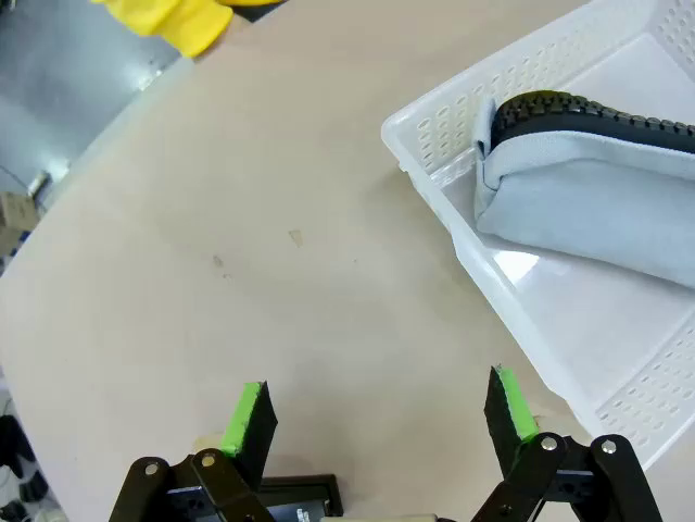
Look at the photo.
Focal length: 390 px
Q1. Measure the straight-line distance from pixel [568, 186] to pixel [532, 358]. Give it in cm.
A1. 8.9 centimetres.

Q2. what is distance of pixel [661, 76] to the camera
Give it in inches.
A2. 8.7 inches.

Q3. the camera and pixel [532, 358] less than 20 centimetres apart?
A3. Yes.

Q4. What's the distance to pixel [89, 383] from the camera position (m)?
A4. 0.282 metres.

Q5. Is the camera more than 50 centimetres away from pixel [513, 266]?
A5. No.

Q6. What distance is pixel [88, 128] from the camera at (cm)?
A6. 115.0 centimetres.

